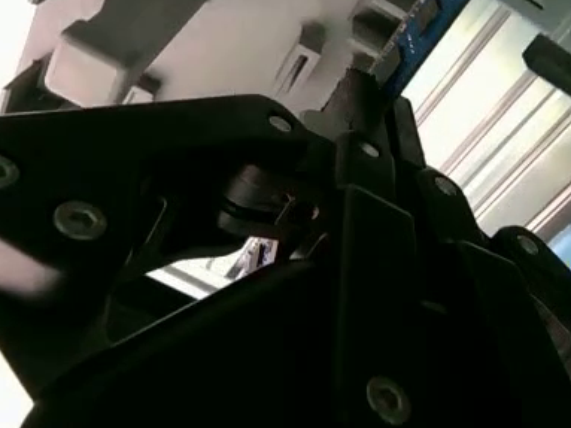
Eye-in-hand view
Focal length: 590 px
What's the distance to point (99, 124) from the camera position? 9.3 centimeters
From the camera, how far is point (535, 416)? 7.3 centimeters
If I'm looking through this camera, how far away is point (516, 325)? 8.7 centimeters
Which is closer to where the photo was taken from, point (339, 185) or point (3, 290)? Point (3, 290)
